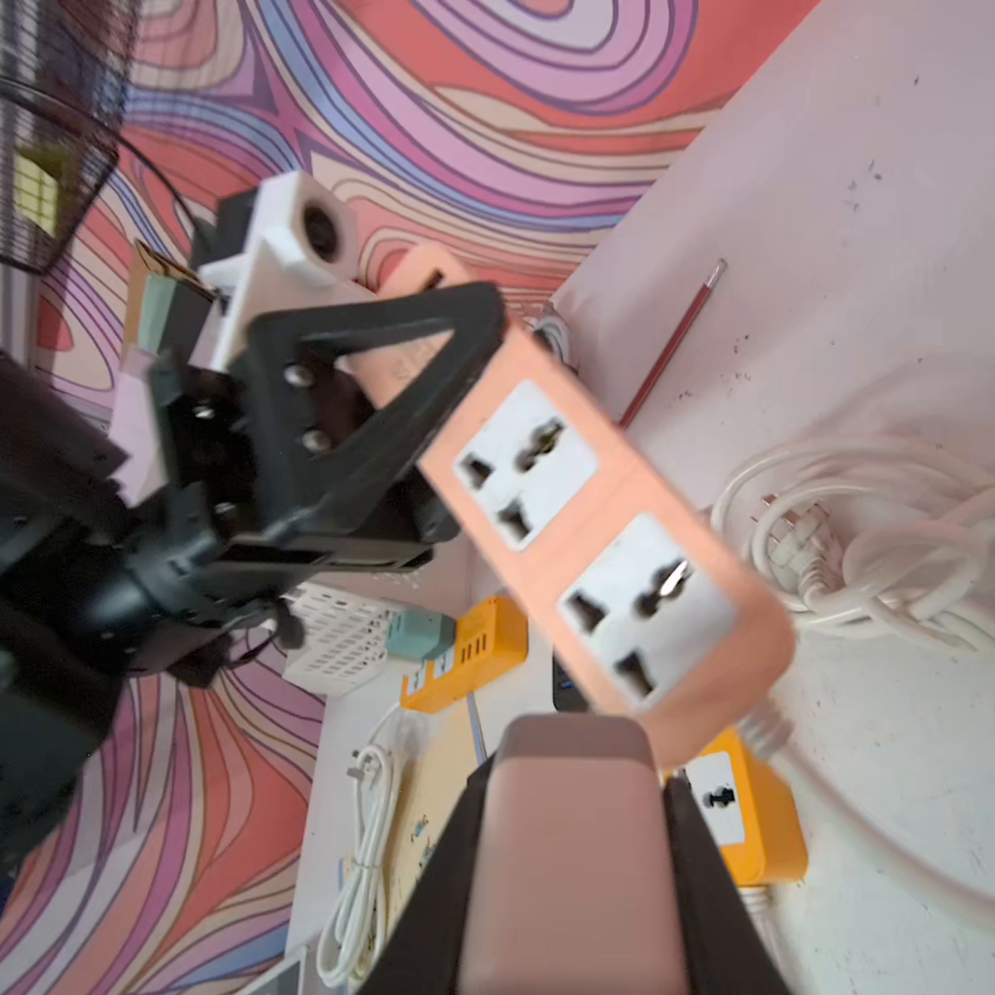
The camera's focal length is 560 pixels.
the peach power strip near (661, 619) aperture needed - 4.9cm
the peach power strip near (661, 619) estimated length - 10.8cm
the peach power strip near (661, 619) depth - 13.6cm
